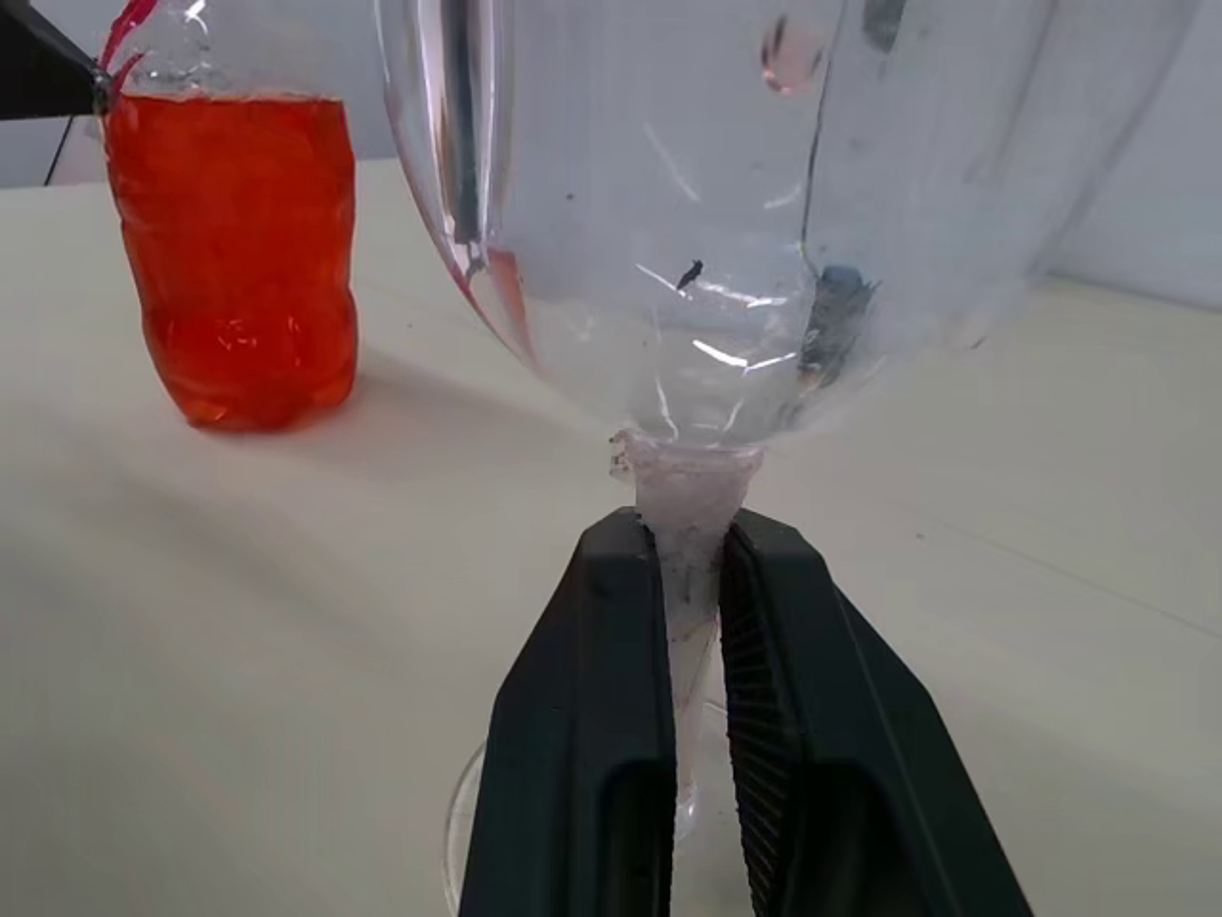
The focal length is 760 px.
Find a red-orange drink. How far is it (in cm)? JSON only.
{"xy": [235, 199], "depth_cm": 21.4}
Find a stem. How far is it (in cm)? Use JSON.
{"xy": [690, 488], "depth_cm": 8.4}
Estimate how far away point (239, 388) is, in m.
0.238
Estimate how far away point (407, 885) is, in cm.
12.1
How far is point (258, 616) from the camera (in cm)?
17.5
